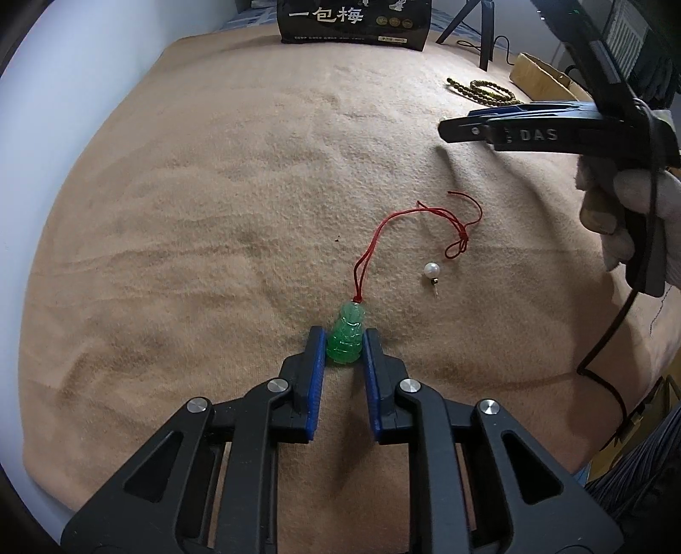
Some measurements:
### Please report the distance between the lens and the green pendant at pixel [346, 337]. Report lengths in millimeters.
111 millimeters.

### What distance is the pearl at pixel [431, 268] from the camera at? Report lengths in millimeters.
It's about 132 millimeters away.

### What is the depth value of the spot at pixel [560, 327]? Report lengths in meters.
The depth is 0.122 meters.

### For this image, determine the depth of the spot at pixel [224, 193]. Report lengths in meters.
I'd say 0.150 meters.

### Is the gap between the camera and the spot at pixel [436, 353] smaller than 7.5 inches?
yes

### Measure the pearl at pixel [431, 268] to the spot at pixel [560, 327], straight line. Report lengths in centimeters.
I get 10.1 centimeters.

